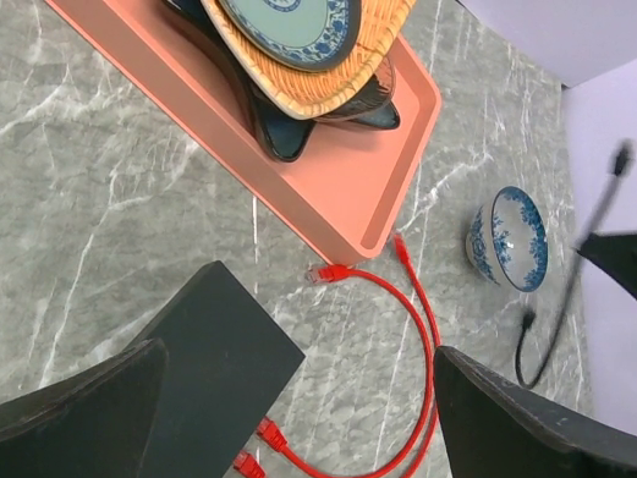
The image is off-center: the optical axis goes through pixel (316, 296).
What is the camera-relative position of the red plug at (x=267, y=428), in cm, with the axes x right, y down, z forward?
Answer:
(-3.5, 9.5, 34.6)
